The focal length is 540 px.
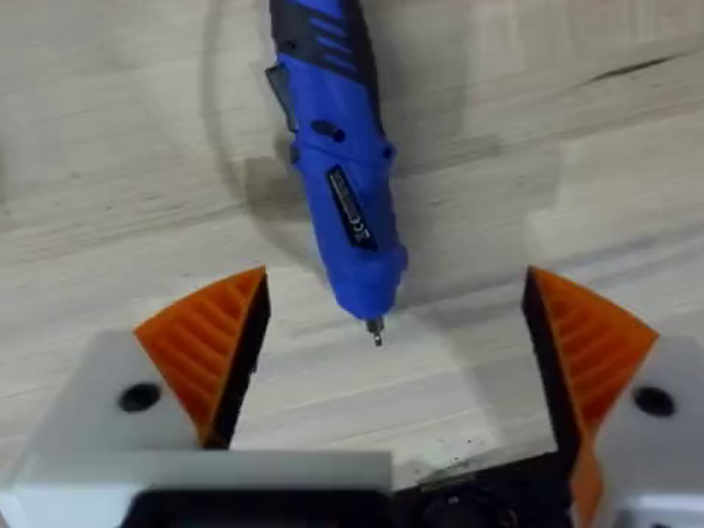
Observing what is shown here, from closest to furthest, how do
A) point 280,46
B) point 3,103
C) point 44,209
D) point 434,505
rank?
point 280,46
point 3,103
point 44,209
point 434,505

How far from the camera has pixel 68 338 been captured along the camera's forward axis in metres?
0.35

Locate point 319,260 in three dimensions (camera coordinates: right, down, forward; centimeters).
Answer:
(-2.0, -0.2, 33.9)

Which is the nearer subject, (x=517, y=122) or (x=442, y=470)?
(x=517, y=122)

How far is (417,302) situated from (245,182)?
0.13 m

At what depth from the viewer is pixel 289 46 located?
260mm

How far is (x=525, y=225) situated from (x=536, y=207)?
0.042 ft

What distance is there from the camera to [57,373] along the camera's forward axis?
0.36 meters

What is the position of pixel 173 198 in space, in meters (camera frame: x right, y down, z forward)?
(-0.103, -0.038, 0.318)

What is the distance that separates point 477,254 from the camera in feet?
1.13

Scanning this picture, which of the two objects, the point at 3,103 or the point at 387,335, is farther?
the point at 387,335

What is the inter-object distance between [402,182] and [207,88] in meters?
0.12

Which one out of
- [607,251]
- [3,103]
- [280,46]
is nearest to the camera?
[280,46]

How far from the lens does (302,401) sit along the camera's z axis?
1.245ft

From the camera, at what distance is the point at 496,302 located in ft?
1.18

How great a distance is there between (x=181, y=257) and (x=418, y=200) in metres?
0.15

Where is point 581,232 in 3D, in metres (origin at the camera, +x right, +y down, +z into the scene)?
(0.151, -0.021, 0.343)

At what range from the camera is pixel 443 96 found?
0.30m

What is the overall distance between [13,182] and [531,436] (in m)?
0.39

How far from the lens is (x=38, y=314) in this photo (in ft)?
1.12

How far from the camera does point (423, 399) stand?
38.7 centimetres

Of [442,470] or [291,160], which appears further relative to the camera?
[442,470]

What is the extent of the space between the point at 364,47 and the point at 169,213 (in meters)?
0.15
